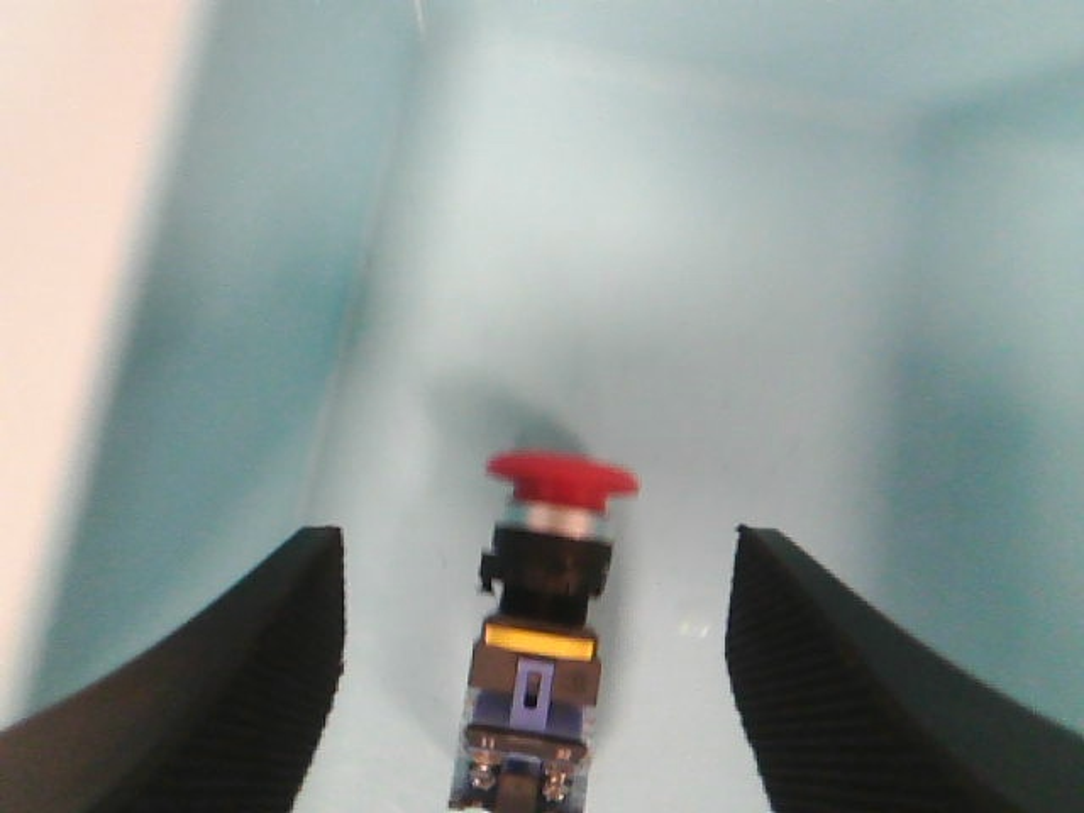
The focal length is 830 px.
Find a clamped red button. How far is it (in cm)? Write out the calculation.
Location: (554, 478)
Edge pixels: (486, 468), (635, 491)
Size in pixels = sqrt((635 - 486)**2 + (491 - 468)**2) = 151 px
Actual size ~ 4.0 cm
Distance from the camera = focal length * actual size / size in pixels = 830 * 4.0 / 151 = 22.0 cm
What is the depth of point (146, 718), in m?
0.07
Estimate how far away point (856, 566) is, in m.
0.24
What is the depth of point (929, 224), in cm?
25.9
